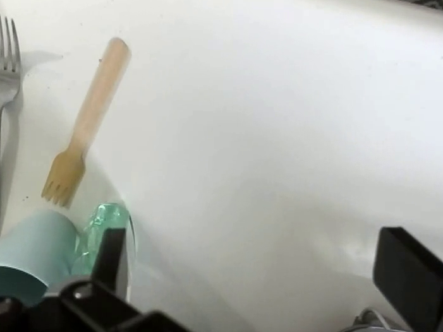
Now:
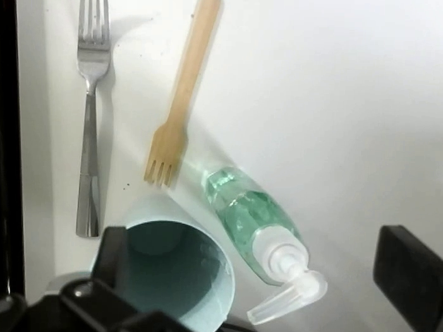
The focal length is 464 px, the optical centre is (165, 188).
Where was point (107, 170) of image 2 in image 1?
[9, 182]
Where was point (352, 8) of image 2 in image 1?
[251, 79]
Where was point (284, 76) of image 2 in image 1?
[180, 128]
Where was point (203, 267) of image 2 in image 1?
hidden
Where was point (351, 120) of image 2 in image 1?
[236, 177]
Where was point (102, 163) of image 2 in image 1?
[5, 175]
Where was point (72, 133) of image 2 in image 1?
out of view
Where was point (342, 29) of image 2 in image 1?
[239, 96]
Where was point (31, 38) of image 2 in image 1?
out of view
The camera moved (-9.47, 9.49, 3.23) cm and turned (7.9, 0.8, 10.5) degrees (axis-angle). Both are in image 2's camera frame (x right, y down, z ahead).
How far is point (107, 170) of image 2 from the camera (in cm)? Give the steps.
Same point in image 1: (9, 182)
Lens distortion: small
With the camera's turn undone = (9, 182) rotated by (-7.9, -0.8, -10.5) degrees = (7, 276)
Shift in y = 276 - 170 = 106 px
Pixels from centre = 276 - 188 = 88 px
Depth = (focal length * move down - pixels from centre * move ahead) / shift = (464 * 9.49 - 88 * 3.23) / 106 = (4403.36 - 284.24) / 106 = 4119.12 / 106 = 38.9 cm
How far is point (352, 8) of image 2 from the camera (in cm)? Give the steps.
Same point in image 1: (251, 79)
Lens distortion: small
With the camera's turn undone = (251, 79) rotated by (-7.9, -0.8, -10.5) degrees = (227, 132)
Shift in x = 227 - 352 = -125 px
Pixels from centre = 227 - 165 = 62 px
Depth = (focal length * move right - pixels from centre * move ahead) / shift = (464 * (-9.47) - 62 * 3.23) / (-125) = (-4394.08 - 200.26) / (-125) = -4594.34 / (-125) = 36.8 cm
